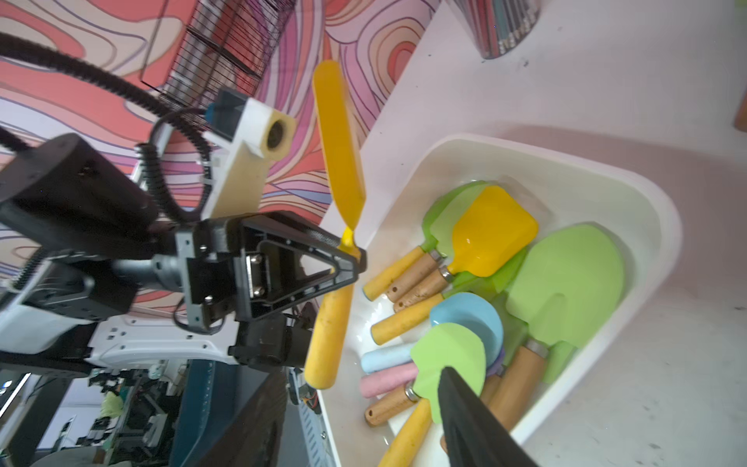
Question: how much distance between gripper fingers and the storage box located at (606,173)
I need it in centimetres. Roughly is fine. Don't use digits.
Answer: Twenty-one centimetres

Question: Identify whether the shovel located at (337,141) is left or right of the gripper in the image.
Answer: Left

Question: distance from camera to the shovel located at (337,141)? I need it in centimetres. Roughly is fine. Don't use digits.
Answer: Fifteen centimetres

